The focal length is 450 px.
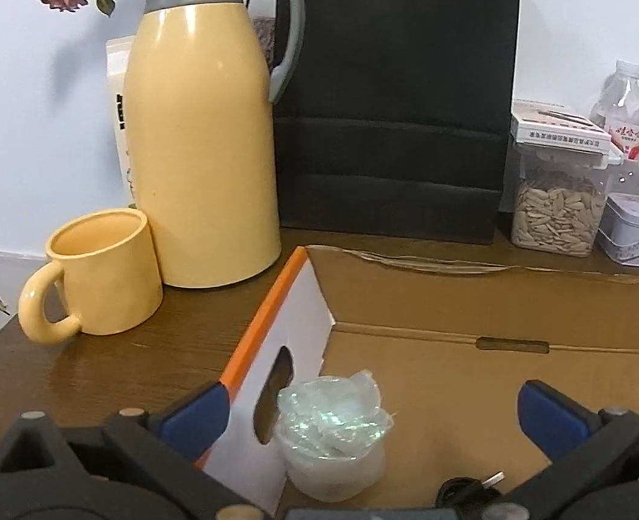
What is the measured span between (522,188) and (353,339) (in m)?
0.253

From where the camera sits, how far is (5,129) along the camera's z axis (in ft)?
2.315

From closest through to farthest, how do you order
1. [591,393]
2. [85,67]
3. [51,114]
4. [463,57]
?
1. [591,393]
2. [463,57]
3. [85,67]
4. [51,114]

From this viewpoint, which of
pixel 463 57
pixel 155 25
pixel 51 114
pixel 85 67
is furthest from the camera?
pixel 51 114

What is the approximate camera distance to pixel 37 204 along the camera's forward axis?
765 mm

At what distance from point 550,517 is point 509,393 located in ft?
0.813

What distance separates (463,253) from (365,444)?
0.319 meters

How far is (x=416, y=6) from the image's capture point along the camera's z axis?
393 mm

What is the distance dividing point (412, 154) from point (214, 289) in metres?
0.241

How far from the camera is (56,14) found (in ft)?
1.909

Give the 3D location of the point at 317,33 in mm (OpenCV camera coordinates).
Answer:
(-7, -236, 433)

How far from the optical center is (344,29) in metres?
0.425

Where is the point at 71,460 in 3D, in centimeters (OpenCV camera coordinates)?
(-4.9, 3.7, 7.2)

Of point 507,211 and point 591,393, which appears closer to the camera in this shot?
point 591,393

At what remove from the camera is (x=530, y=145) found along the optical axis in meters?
0.402

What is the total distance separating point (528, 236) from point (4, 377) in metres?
0.529

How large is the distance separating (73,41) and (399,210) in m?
0.589

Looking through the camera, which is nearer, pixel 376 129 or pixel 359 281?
pixel 359 281

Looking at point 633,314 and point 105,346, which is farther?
point 105,346

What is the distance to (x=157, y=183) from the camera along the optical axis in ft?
1.208

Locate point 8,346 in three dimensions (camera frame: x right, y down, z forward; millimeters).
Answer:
(-287, 74, 338)

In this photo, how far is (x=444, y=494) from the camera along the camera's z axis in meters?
0.201

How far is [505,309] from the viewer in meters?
0.309
